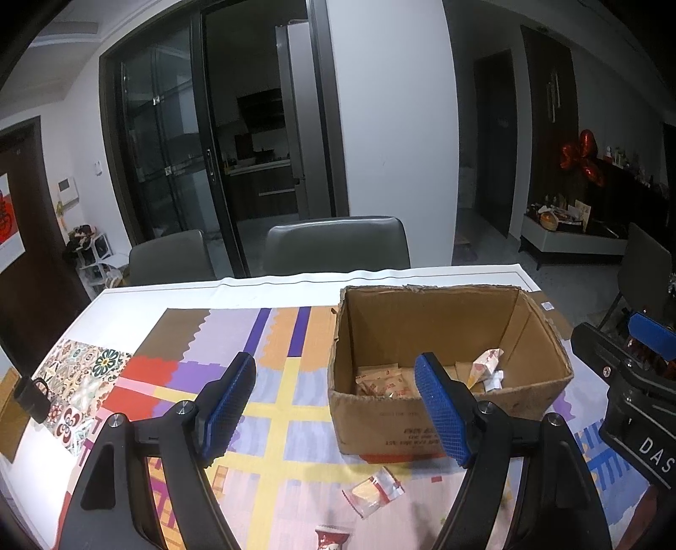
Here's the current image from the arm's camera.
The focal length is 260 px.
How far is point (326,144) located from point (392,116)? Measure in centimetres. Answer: 36.5 cm
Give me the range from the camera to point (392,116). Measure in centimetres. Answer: 102.5 cm
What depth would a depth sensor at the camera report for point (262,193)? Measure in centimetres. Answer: 315.8 cm
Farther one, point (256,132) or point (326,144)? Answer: Point (256,132)
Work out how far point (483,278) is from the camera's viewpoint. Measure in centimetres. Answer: 55.9 cm
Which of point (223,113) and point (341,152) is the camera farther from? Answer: Point (223,113)
